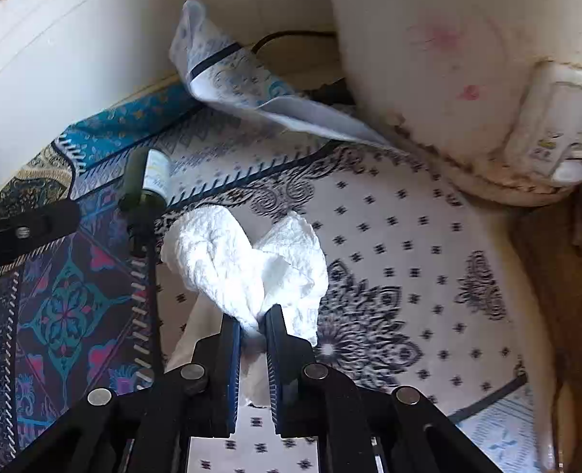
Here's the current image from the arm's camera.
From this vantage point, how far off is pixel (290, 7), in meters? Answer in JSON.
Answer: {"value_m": 0.241}
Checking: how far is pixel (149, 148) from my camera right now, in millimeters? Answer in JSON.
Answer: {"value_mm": 239}
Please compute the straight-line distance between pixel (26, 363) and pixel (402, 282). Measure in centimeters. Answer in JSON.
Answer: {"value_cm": 35.1}
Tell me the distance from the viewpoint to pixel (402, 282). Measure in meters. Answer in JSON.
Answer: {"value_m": 0.175}
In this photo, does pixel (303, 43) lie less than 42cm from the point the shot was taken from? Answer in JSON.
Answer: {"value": true}
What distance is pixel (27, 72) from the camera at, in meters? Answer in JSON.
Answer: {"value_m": 0.189}
